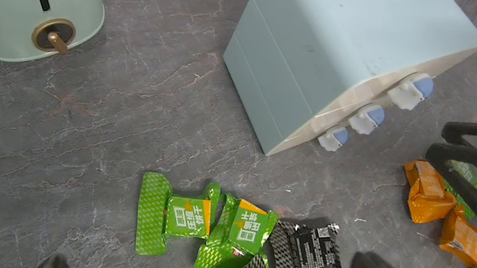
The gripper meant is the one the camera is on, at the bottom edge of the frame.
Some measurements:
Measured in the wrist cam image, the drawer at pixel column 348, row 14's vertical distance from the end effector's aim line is 3.9 cm up.
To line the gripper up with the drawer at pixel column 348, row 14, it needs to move 10.7 cm right.
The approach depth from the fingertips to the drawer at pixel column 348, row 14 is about 16.9 cm.
